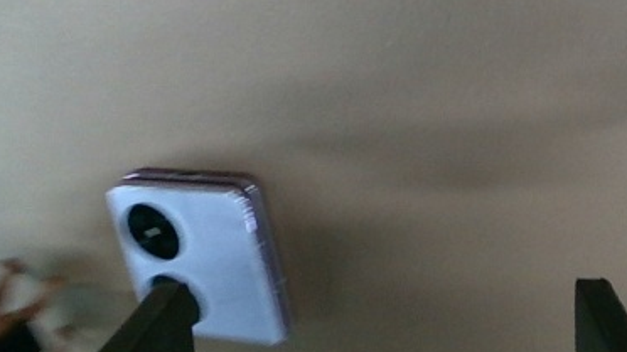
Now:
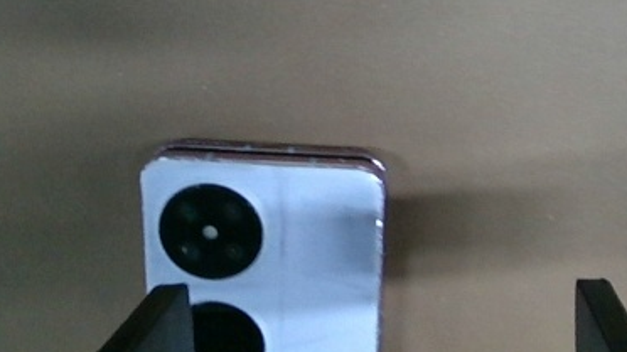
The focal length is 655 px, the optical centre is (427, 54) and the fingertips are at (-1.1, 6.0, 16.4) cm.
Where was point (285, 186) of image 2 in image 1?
[188, 204]
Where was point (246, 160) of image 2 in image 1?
[165, 187]
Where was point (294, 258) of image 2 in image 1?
[208, 248]
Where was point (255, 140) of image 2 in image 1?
[182, 167]
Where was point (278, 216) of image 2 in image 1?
[190, 223]
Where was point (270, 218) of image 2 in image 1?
[186, 223]
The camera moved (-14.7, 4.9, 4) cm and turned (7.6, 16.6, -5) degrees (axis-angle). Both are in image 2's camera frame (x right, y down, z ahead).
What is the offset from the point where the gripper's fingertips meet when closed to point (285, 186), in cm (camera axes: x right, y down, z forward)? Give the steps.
In image 1: (188, 204)
Lens distortion: small
With the camera's turn undone = (188, 204) rotated by (-7.6, -16.6, 5) degrees = (-98, 300)
Disparity in x = -98 − 285 = -383 px
Pixels from centre = -98 − 427 = -525 px
Depth = (focal length × move right − pixels from centre × move ahead) / disparity = (655 × (-14.7) − (-525) × 4) / (-383) = (-9628.5 − (-2100)) / (-383) = -7528.5 / (-383) = 19.7 cm
Right of the camera = (x − centre x) × depth / focal length = (285 − 427) × 19.7 / 655 = -4.3 cm
Down from the camera = (y − centre y) × depth / focal length = (186 − 54) × 19.7 / 655 = 4.0 cm
Offset = (right, down, depth) − fingertips = (-4.3, 4.0, 19.7) − (-1.1, 6.0, 16.4) = (-3.2, -2.0, 3.3) cm
Is that point where the fingertips would close? no
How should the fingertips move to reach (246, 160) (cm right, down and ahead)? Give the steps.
In image 1: (165, 187)
Lens distortion: small
With the camera's turn undone = (165, 187) rotated by (-7.6, -16.6, 5) degrees = (-128, 278)
Disparity in x = -128 − 246 = -374 px
Pixels from centre = -128 − 427 = -555 px
Depth = (focal length × move right − pixels from centre × move ahead) / disparity = (655 × (-14.7) − (-555) × 4) / (-374) = (-9628.5 − (-2220)) / (-374) = -7408.5 / (-374) = 19.8 cm
Right of the camera = (x − centre x) × depth / focal length = (246 − 427) × 19.8 / 655 = -5.5 cm
Down from the camera = (y − centre y) × depth / focal length = (160 − 54) × 19.8 / 655 = 3.2 cm
Offset = (right, down, depth) − fingertips = (-5.5, 3.2, 19.8) − (-1.1, 6.0, 16.4) = (-4.4, -2.8, 3.4) cm
Is that point where the fingertips would close? no
